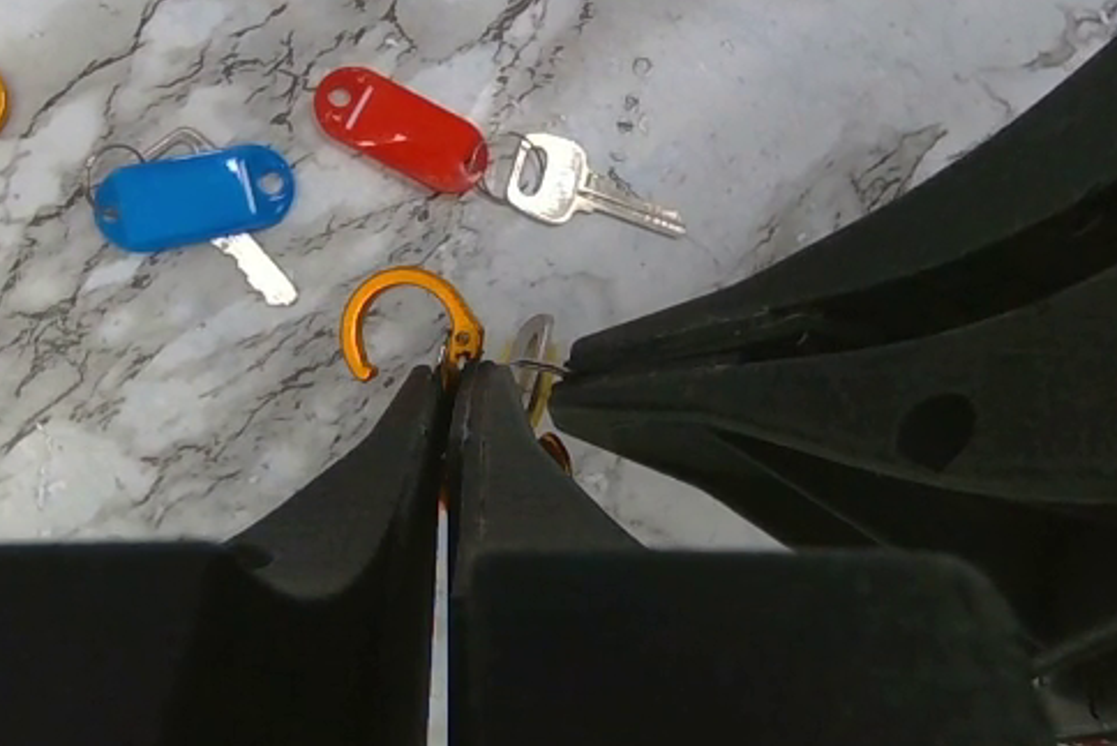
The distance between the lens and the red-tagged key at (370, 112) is 9 inches.
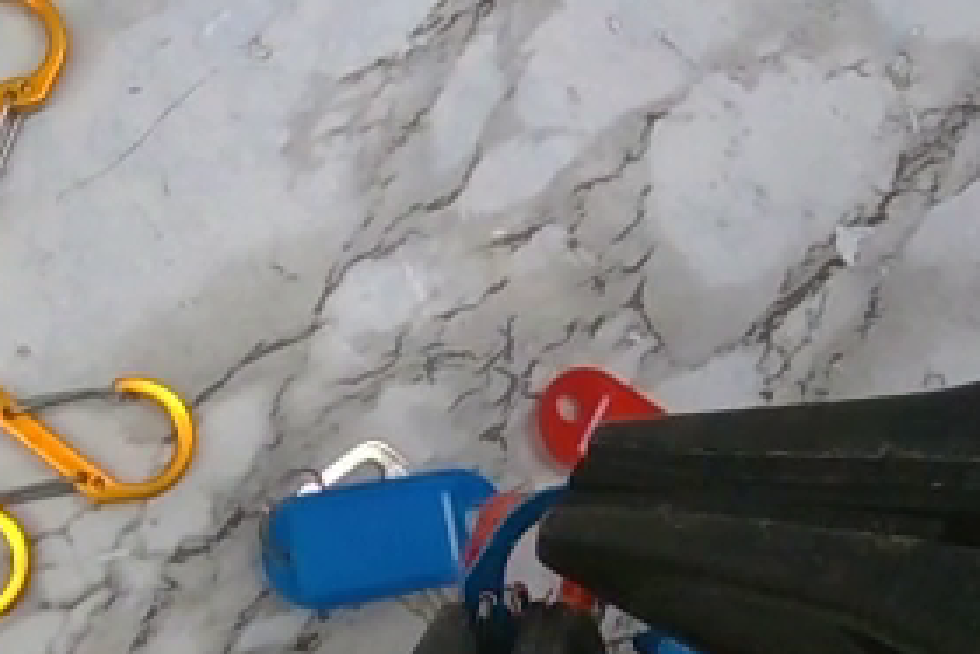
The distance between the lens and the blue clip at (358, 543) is 10 inches.
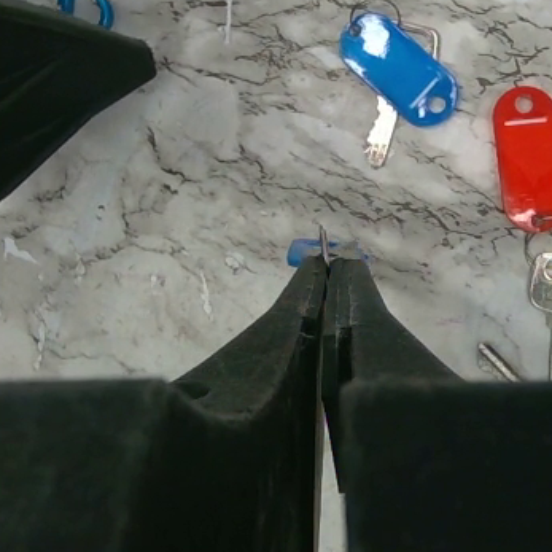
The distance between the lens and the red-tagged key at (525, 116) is 8 inches.
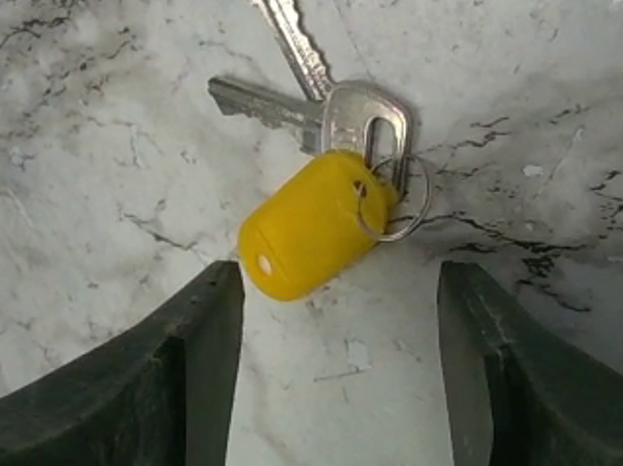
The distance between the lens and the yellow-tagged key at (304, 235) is 7 inches.
